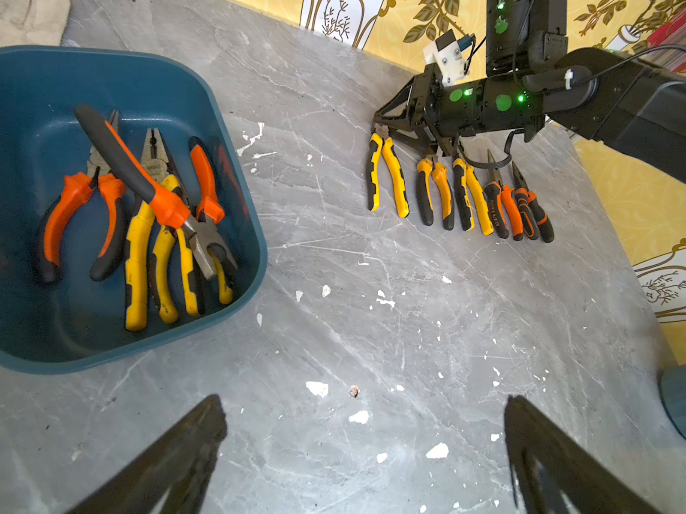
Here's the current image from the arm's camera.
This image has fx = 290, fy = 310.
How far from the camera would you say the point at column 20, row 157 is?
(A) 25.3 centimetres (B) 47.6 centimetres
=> (A)
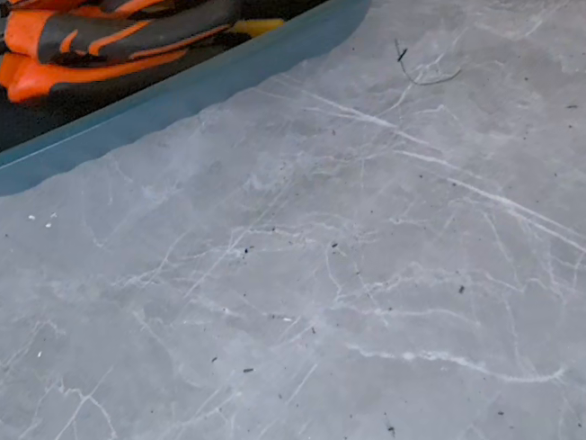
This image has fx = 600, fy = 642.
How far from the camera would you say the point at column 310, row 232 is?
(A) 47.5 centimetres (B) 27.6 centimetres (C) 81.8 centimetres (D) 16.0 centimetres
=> (B)
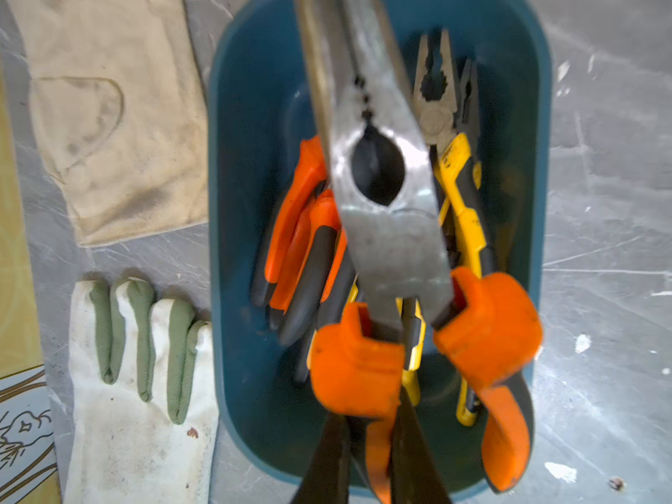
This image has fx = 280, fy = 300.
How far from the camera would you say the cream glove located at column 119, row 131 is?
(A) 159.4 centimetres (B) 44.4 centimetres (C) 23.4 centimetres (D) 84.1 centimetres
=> (C)
